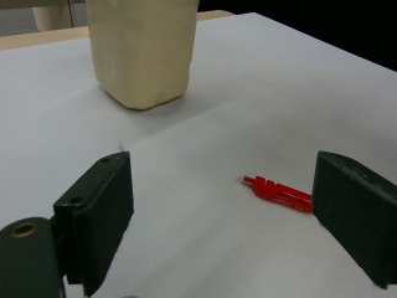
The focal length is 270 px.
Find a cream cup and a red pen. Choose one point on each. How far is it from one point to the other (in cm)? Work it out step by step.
Cream cup: pixel (143, 50), depth ≈ 22.9 cm
Red pen: pixel (277, 190), depth ≈ 21.7 cm
Difference across the image ≈ 16.1 cm
Depth difference = 22.9 - 21.7 = 1.2 cm
Total distance = √(difference across the image² + depth difference²) = √(16.1² + 1.2²) = 16.1 cm
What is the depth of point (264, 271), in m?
0.175
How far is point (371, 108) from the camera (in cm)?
36.4
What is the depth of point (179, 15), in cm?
23.2
